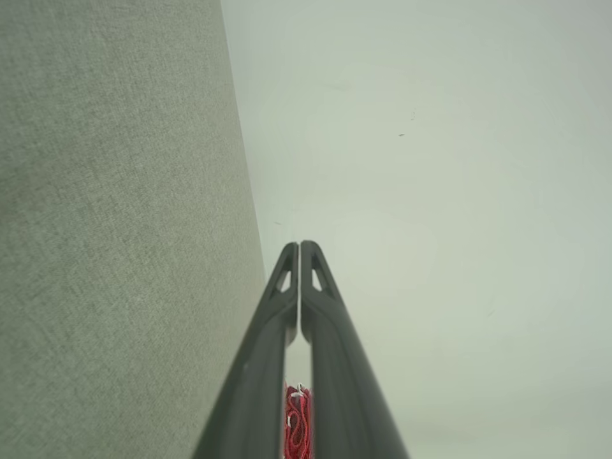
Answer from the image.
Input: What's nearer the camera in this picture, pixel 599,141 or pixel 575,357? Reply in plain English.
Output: Pixel 599,141.
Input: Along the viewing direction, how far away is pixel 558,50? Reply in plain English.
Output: Around 37.7 cm.
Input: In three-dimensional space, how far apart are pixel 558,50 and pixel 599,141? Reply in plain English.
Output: Approximately 14.1 cm.
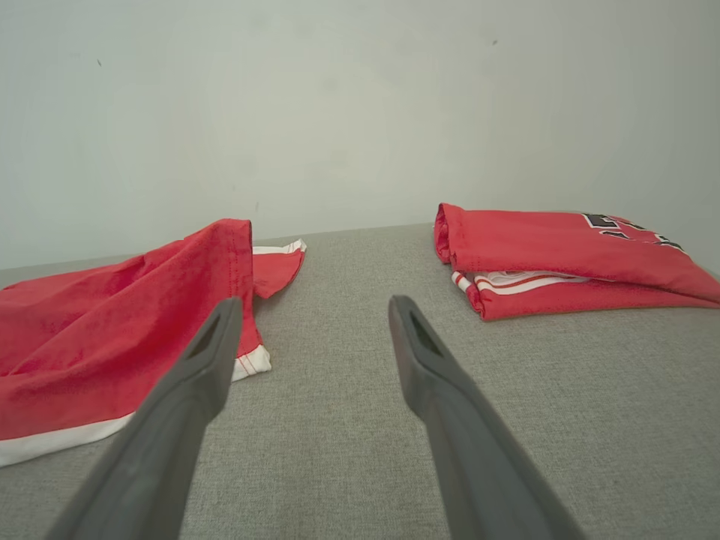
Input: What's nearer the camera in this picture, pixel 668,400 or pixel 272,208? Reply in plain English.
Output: Pixel 668,400.
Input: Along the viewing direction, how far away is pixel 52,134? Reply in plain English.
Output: Around 54.4 cm.
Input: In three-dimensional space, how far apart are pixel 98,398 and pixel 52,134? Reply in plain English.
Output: Approximately 54.6 cm.
